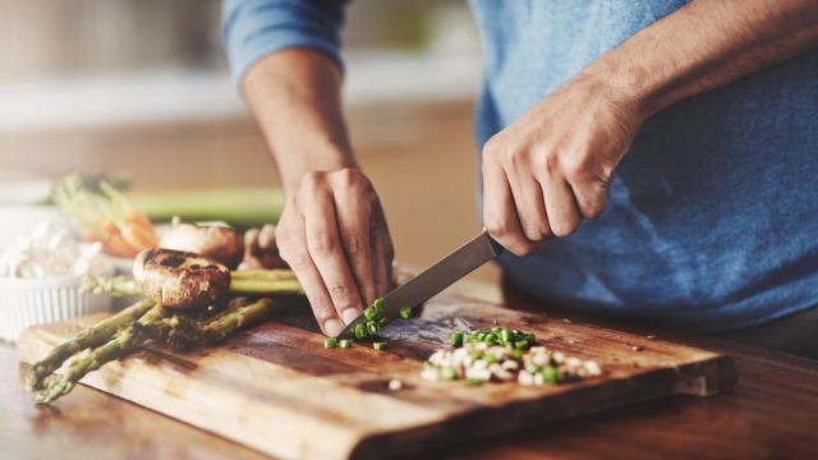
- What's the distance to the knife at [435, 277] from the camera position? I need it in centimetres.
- Around 92 cm.
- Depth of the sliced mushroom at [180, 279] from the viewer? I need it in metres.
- Approximately 0.91 m.
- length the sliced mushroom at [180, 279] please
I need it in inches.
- It's about 2 in long.
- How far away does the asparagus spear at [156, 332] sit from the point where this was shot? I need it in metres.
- Roughly 0.87 m.
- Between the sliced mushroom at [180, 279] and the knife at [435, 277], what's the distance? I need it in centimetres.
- I get 15 cm.
